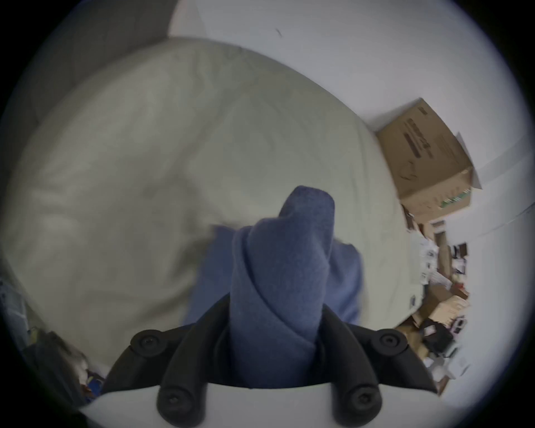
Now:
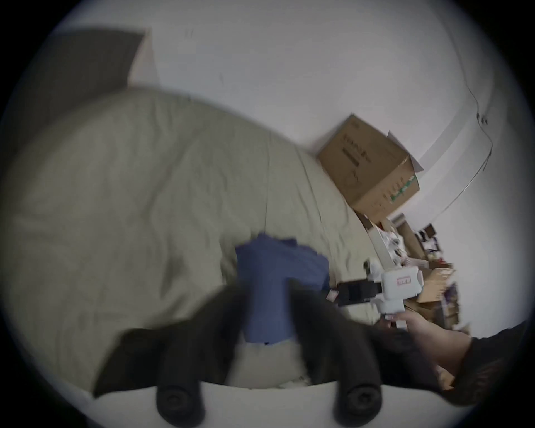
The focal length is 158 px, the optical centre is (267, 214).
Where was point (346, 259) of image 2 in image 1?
[381, 261]
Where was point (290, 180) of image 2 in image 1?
[345, 156]
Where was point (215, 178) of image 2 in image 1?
[259, 142]
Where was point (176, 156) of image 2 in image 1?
[216, 112]
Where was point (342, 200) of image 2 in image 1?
[393, 190]
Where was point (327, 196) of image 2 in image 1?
[380, 183]
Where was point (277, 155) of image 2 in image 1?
[335, 124]
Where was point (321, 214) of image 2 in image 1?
[370, 204]
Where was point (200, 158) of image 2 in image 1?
[245, 117]
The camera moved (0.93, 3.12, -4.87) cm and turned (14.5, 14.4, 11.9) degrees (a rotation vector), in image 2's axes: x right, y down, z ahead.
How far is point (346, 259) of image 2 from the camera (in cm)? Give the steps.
In image 1: (381, 261)
Lens distortion: too large to triangulate
Estimated depth ~ 46.3 cm
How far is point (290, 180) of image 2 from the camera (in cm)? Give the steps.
In image 1: (345, 156)
Lens distortion: too large to triangulate
Estimated depth ~ 57.0 cm
